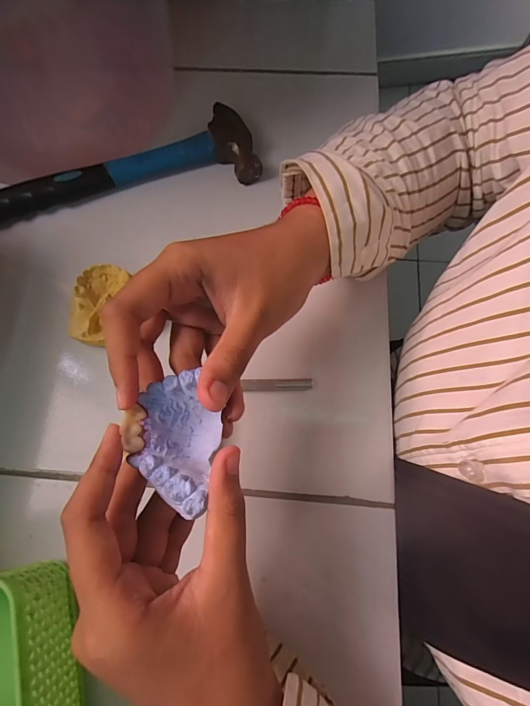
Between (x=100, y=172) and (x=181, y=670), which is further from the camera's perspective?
(x=100, y=172)

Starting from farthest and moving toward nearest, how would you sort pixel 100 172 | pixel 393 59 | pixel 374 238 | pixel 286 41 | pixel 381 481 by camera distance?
1. pixel 393 59
2. pixel 286 41
3. pixel 100 172
4. pixel 381 481
5. pixel 374 238

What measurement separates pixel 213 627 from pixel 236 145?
0.341 m

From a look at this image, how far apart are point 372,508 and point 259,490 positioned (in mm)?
75

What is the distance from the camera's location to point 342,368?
0.278 meters

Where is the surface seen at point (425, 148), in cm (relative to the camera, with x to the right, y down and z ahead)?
(10.3, -13.1, 26.2)

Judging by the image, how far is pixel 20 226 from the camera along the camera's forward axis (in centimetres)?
31.3

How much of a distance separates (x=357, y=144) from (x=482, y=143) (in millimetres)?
89

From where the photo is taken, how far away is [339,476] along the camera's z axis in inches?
9.88

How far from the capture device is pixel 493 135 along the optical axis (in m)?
0.261

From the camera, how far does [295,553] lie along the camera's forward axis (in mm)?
231

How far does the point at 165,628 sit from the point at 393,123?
1.016 feet

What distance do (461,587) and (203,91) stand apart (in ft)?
1.552

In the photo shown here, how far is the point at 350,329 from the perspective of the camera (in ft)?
0.963

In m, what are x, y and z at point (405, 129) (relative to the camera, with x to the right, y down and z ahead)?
(0.090, -0.144, 0.262)

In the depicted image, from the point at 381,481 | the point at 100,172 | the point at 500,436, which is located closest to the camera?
the point at 500,436

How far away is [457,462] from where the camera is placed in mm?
191

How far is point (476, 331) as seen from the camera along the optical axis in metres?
0.206

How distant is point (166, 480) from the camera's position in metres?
0.150

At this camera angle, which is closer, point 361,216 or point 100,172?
point 361,216

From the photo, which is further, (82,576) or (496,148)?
(496,148)

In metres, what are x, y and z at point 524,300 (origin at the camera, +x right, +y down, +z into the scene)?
(0.123, -0.024, 0.189)

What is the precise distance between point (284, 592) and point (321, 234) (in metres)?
0.214
